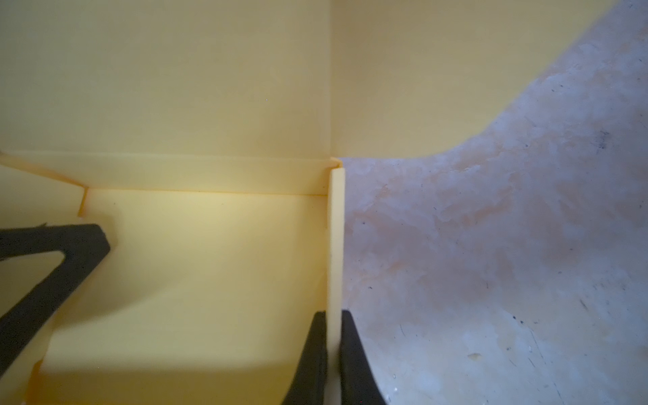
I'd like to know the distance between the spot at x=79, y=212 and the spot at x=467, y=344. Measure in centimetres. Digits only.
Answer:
28.6
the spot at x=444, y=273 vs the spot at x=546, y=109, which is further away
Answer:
spot at x=546, y=109
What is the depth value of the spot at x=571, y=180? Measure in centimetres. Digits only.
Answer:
21.8
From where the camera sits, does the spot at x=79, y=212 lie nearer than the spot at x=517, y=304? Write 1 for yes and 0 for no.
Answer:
1
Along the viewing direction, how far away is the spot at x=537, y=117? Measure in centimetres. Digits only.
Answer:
25.0
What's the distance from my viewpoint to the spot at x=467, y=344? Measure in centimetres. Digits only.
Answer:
18.5
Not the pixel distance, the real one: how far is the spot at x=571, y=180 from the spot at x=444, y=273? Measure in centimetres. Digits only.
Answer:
15.2
